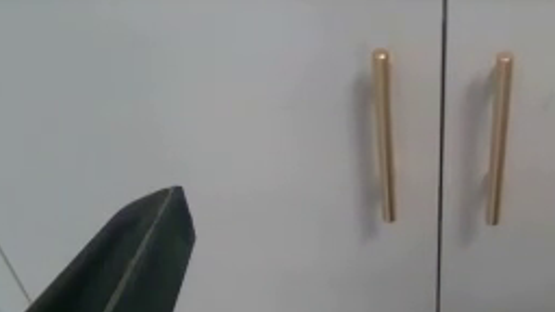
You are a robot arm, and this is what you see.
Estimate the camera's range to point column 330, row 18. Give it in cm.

Around 47.8 centimetres.

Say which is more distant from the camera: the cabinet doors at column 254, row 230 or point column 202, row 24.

The cabinet doors at column 254, row 230.

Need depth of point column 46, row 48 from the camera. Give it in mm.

Around 542 millimetres.

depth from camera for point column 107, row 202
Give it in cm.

Around 63.4 centimetres.

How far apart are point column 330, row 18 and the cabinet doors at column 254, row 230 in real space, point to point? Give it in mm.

Around 222 millimetres.

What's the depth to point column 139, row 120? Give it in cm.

Around 56.9 centimetres.

